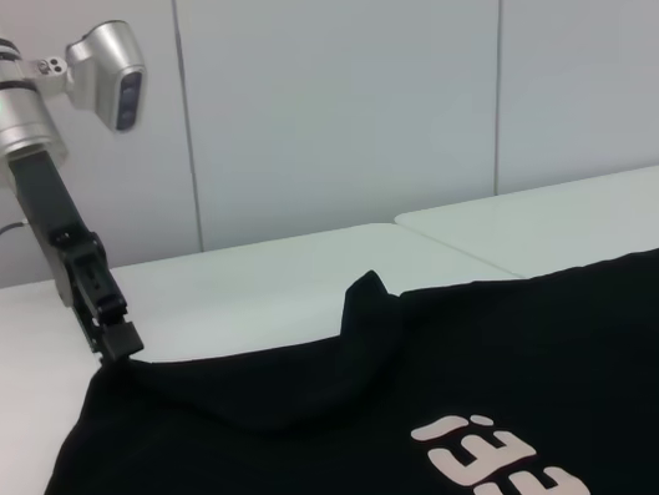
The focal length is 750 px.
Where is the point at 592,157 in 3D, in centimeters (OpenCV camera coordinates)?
(38.1, -13.0, 108.4)

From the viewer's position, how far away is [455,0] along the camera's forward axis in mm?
932

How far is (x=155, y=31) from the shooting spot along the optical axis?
81.3cm

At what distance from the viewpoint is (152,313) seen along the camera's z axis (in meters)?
0.663

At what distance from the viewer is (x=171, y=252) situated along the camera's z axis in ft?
2.887

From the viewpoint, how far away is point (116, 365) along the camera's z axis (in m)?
0.515

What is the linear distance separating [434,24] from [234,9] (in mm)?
253

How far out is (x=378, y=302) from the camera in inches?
23.53

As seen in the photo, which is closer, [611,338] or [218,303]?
[611,338]

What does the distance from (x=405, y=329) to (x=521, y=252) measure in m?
0.235

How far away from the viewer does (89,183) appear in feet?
2.721

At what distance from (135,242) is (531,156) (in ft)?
1.785

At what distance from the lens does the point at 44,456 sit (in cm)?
46.0

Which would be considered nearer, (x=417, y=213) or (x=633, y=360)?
(x=633, y=360)

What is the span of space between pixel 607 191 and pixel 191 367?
2.246 feet

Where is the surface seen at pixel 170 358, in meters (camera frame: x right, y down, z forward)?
(-0.119, 0.083, 0.574)

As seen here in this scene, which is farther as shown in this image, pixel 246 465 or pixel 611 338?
pixel 611 338

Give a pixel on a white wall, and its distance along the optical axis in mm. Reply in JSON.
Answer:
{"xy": [327, 71], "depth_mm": 895}
